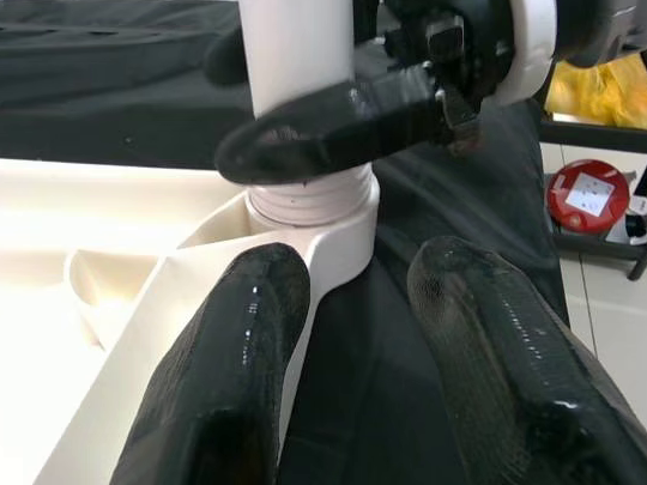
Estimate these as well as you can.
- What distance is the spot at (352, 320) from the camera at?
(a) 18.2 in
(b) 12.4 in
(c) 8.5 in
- c
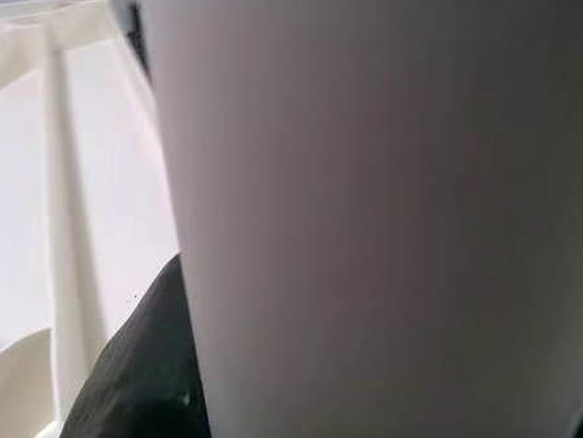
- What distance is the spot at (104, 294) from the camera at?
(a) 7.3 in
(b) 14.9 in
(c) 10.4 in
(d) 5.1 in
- a
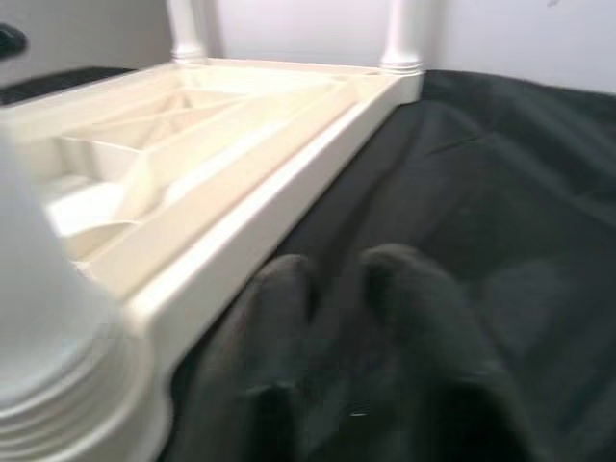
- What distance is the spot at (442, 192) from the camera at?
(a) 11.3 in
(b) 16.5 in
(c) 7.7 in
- a
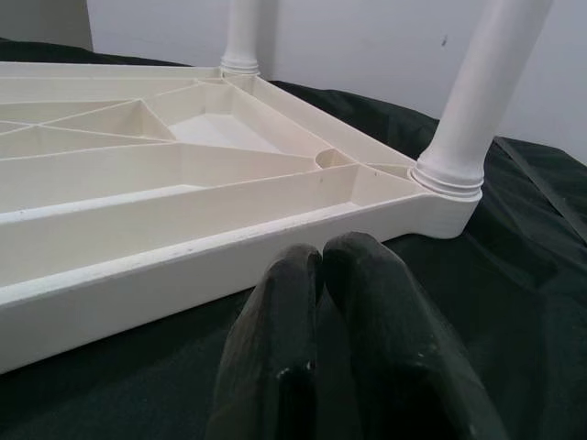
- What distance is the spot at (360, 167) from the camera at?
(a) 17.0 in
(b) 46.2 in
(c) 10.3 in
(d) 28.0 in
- c
